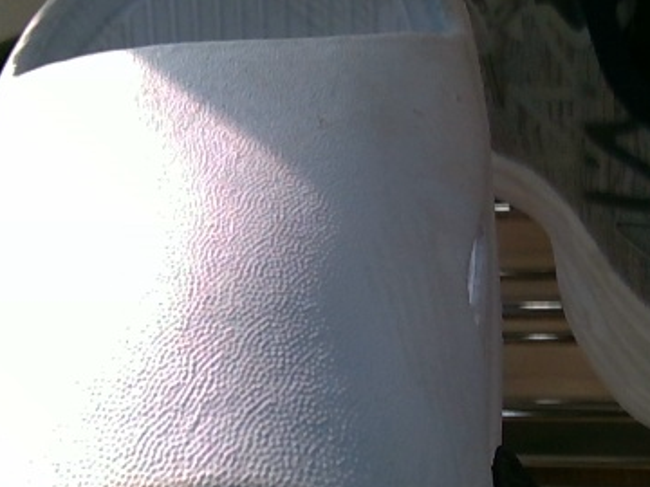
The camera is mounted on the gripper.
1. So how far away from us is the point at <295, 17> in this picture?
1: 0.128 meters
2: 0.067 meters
1: 0.128 meters
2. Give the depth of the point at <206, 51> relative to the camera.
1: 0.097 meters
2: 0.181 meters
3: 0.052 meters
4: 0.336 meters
1: 0.097 meters
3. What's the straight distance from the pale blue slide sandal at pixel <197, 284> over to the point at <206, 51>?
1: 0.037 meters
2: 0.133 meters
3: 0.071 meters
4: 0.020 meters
1: 0.037 meters
